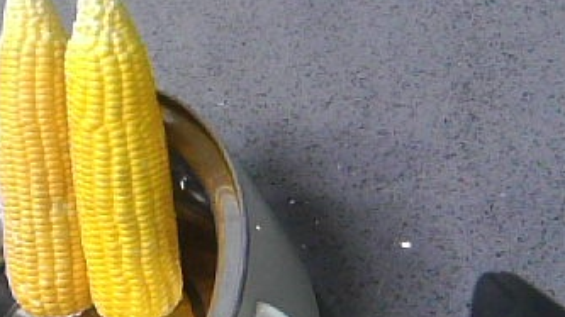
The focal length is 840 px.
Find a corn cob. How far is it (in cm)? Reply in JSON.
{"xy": [114, 114], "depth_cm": 37.4}
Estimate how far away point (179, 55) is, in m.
0.64
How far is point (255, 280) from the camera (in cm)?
34.4
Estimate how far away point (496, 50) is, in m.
0.54
